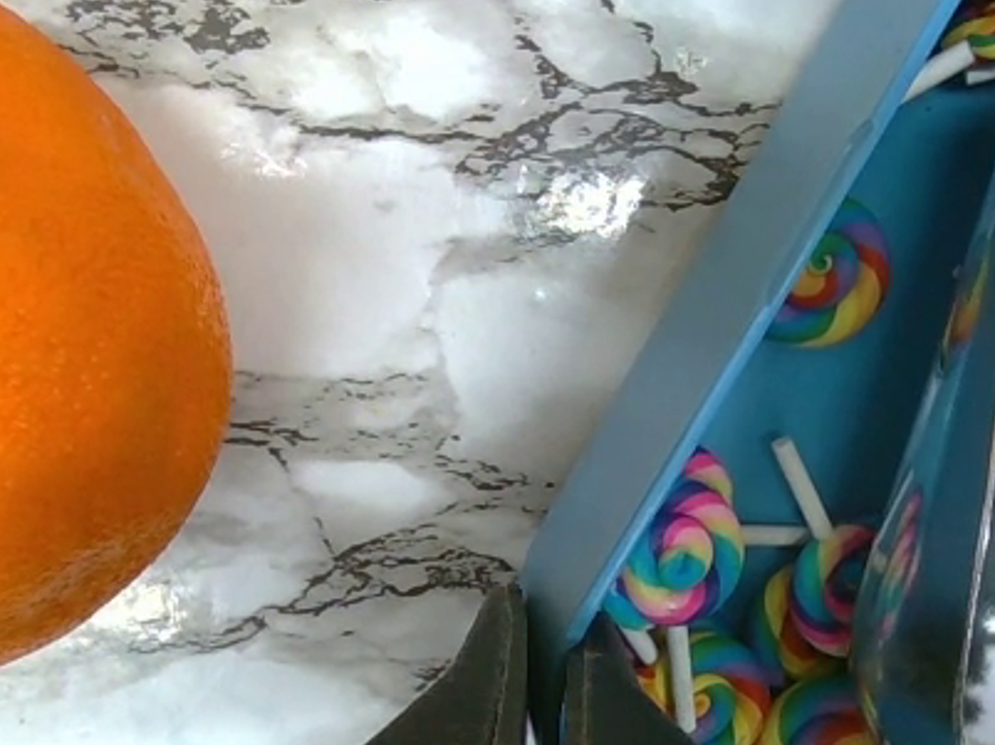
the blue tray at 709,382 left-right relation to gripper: right
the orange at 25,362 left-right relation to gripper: left
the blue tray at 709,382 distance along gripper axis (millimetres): 8
